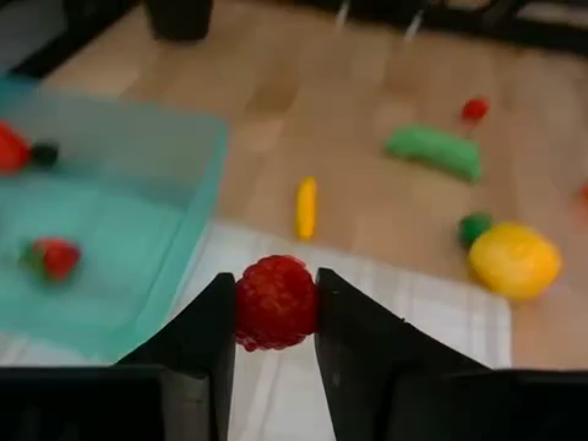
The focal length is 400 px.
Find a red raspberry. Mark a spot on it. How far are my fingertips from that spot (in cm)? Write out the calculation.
Where the fingertips would meet: pixel (275, 294), depth ≈ 11.0 cm
Red raspberry: pixel (275, 301), depth ≈ 9.4 cm
Ahead = object depth - fingertip depth = 9.4 - 11.0 = -1.6 cm
Right of the fingertips ≈ -0.2 cm
Down from the fingertips ≈ -0.1 cm
Distance = √(ahead² + right² + down²) = √((-1.6)² + (-0.2)² + (-0.1)²) = 1.6 cm
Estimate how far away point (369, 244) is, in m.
0.33
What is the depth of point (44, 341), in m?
0.26
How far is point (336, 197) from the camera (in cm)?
36.0
